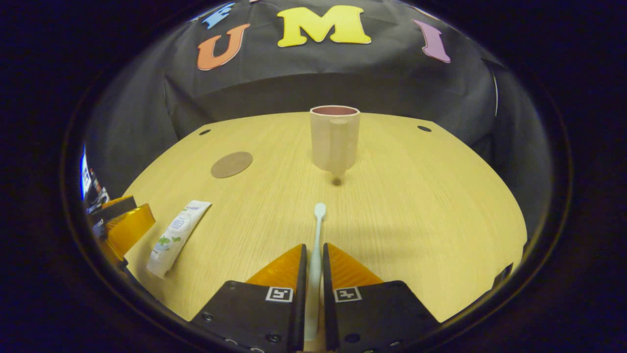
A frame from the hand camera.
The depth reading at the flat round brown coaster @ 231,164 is 300 millimetres.
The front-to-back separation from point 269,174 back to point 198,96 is 221 millimetres.
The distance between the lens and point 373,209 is 197 millimetres.
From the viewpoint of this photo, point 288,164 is 282 millimetres away.
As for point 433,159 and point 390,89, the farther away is point 390,89.
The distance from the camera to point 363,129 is 398 millimetres.
